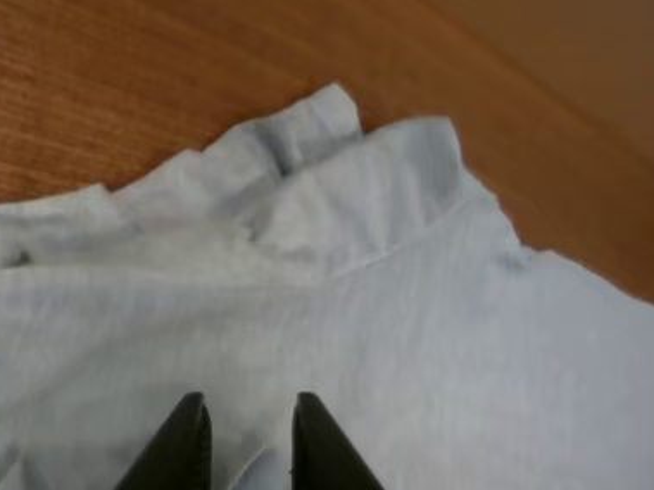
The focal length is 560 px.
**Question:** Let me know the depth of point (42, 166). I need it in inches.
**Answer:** 5.7 inches from the camera.

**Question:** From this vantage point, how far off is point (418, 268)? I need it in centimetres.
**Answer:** 22.3 centimetres.

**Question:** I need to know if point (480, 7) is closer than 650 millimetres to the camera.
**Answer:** yes

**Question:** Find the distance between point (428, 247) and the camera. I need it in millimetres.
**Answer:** That's 227 millimetres.

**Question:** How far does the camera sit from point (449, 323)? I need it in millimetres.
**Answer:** Roughly 238 millimetres from the viewpoint.

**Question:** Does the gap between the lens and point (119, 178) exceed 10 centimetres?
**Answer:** yes

